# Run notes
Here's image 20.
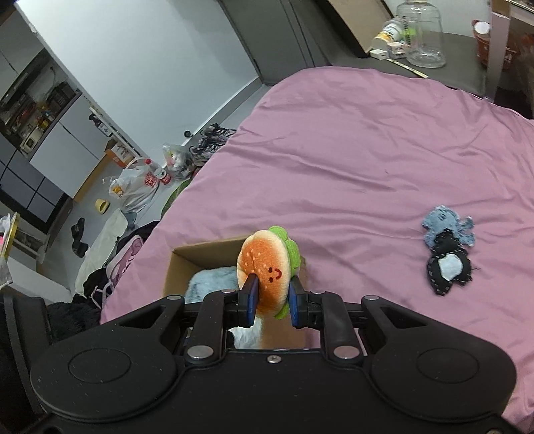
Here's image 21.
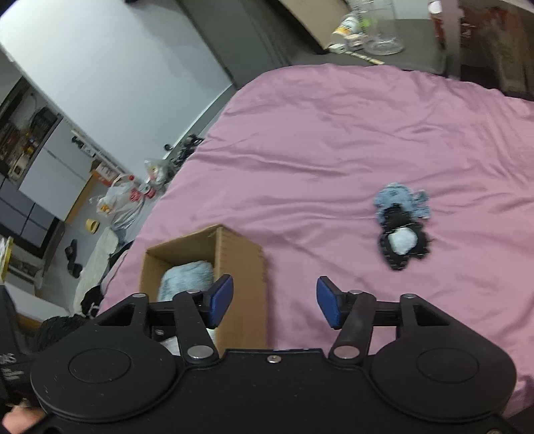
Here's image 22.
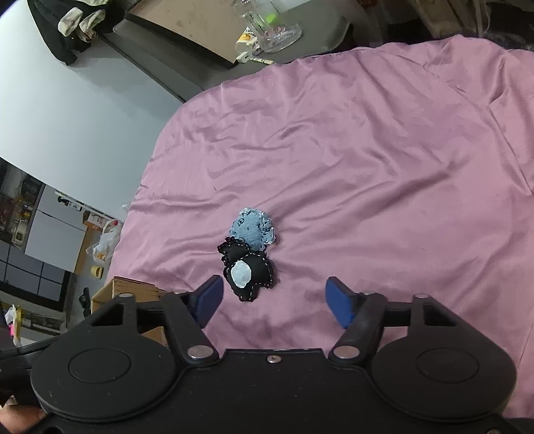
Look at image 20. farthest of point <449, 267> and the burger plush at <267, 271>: point <449, 267>
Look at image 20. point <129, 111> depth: 106.0 centimeters
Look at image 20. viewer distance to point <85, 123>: 170.9 centimeters
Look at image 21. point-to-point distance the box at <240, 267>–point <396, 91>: 40.3 centimeters
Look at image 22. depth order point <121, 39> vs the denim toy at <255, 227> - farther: point <121, 39>
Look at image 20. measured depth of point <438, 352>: 4.8 centimeters
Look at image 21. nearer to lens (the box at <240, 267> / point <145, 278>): the box at <240, 267>
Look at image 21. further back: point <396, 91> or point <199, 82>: point <199, 82>
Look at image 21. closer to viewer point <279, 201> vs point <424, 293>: point <424, 293>
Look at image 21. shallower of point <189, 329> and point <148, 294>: point <189, 329>
